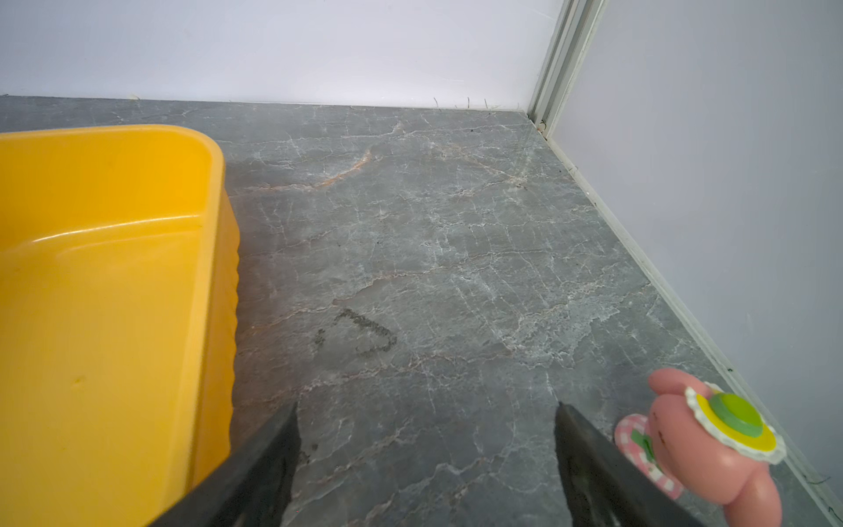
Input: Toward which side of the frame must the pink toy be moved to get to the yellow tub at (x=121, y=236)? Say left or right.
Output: left
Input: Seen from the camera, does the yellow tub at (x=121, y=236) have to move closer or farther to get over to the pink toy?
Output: closer
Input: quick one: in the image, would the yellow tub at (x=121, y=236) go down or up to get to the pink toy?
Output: down
